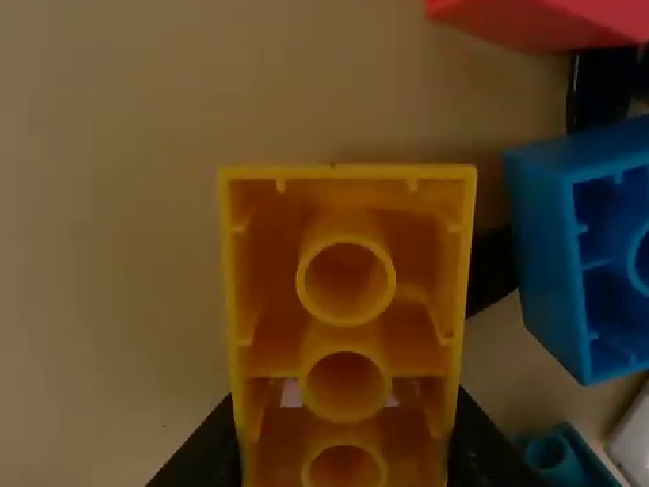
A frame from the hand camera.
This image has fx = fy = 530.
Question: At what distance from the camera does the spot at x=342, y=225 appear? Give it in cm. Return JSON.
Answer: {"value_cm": 7.3}

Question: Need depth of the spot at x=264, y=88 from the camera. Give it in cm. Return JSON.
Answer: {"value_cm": 9.1}

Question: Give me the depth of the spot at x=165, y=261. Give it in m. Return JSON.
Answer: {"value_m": 0.098}

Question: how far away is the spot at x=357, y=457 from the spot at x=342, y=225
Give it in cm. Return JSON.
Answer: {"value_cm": 3.9}

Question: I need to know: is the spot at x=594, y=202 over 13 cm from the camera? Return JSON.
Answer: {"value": false}

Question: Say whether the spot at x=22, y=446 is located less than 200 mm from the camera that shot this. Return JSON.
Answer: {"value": true}

